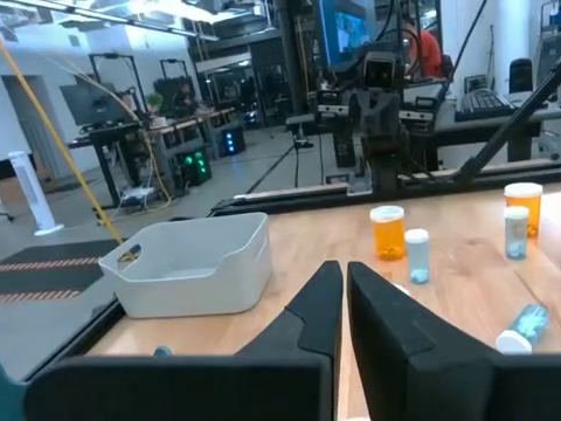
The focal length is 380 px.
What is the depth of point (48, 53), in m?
4.37
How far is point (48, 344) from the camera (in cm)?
195.5
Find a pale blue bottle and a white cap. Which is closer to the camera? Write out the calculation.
Pale blue bottle: at (417, 235), depth: about 43.4 cm
White cap: at (508, 338), depth: about 30.5 cm
Depths: 30.5 < 43.4
Closer to the camera: white cap
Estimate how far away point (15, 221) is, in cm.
457.1
